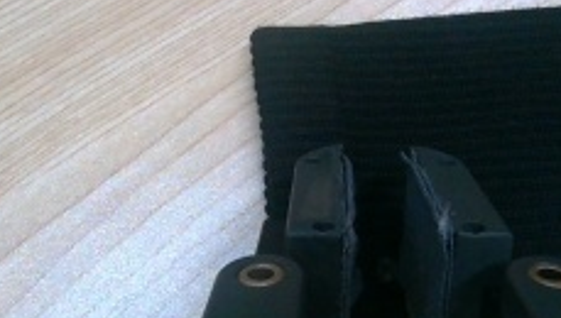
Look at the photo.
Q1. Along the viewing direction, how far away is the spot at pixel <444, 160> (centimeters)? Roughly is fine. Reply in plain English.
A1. The spot at pixel <444, 160> appears at a camera distance of 9 cm.

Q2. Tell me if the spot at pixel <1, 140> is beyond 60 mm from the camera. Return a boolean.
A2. true

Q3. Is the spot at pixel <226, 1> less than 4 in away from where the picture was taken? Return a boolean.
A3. false

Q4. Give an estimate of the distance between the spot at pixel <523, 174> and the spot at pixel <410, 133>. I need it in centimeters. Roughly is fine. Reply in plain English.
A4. Measured in 3D, the distance from the spot at pixel <523, 174> to the spot at pixel <410, 133> is 2 cm.

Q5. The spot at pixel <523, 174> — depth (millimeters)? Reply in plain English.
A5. The distance from the camera to the spot at pixel <523, 174> is 100 mm.

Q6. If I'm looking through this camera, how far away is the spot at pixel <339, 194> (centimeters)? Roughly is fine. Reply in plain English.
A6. From the lens, the spot at pixel <339, 194> is about 8 cm away.

